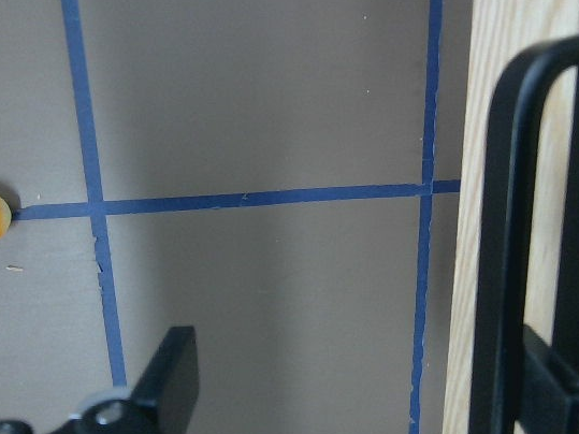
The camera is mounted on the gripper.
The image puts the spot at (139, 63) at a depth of 32.5 centimetres.
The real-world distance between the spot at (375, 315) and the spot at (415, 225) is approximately 8.0 centimetres.
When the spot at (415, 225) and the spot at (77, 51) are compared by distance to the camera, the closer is the spot at (77, 51).
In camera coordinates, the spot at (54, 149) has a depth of 33.1 centimetres.
